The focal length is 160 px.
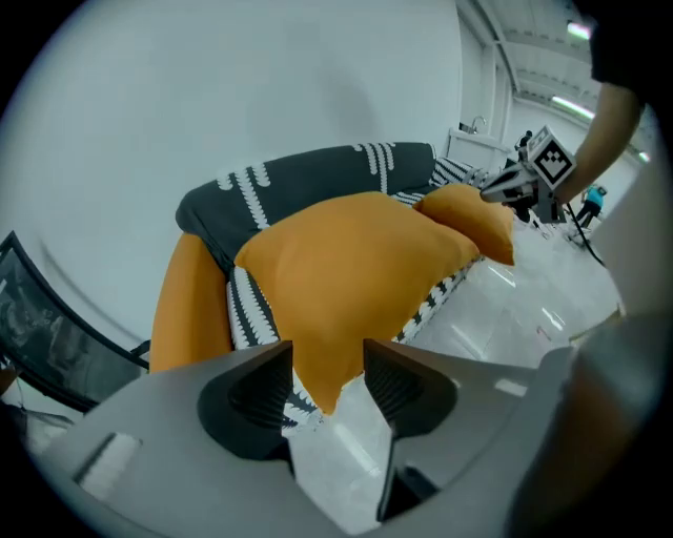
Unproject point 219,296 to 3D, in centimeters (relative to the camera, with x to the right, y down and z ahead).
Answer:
(-33.8, 7.8, 39.4)

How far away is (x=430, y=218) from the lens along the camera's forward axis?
0.498 meters

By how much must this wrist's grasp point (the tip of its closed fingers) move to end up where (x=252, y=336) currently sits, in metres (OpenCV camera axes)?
(-0.207, 0.106, 0.225)

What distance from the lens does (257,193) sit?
0.499 meters

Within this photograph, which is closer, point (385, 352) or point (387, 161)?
point (385, 352)

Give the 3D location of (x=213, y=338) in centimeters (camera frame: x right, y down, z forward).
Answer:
(-25.4, 14.3, 26.5)

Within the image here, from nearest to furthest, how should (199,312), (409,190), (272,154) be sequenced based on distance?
(199,312), (272,154), (409,190)

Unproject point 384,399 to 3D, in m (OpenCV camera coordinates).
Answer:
(0.028, 0.076, 0.075)

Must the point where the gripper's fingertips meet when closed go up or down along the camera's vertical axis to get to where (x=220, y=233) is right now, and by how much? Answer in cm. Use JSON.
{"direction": "up", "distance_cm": 18.0}

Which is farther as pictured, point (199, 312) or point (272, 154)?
point (272, 154)

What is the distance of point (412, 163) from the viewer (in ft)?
2.712

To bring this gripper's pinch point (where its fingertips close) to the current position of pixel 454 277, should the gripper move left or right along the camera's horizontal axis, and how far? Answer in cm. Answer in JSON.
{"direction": "right", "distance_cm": 36.3}

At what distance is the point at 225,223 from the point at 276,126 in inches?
16.03

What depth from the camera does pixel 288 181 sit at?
0.540 metres

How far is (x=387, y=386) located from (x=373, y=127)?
1.008 meters

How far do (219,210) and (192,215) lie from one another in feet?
0.303

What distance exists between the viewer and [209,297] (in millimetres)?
331

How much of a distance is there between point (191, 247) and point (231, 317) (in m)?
0.242

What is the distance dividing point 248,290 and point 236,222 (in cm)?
25.9

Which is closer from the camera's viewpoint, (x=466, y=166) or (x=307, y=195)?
(x=307, y=195)

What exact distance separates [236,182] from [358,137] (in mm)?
605

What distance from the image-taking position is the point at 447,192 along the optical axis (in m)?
0.501

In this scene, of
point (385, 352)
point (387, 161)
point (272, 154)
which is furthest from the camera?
point (387, 161)

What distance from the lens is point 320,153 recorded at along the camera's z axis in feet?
1.865

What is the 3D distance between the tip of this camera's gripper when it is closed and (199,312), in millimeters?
324

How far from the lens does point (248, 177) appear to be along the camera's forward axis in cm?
46.6

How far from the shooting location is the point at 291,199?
57.3 cm
